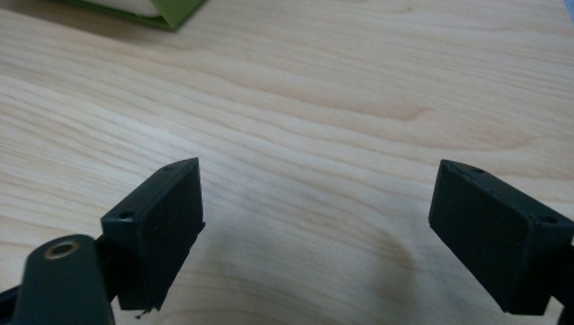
- Tell me if the surface at (316, 35) is farther away than the surface at (43, 233). Return a boolean.
- True
- what's the real distance the surface at (43, 233) to the surface at (515, 268)
Use inches.
- About 6 inches.
- Tell me the distance from the viewpoint to the surface at (142, 190). Use inches.
- About 3 inches.
- Check whether the distance from the camera to the surface at (439, 72) is below 10 inches. Return a boolean.
- True
- What's the distance to the surface at (364, 237) from the camera position in inches?
- About 4 inches.
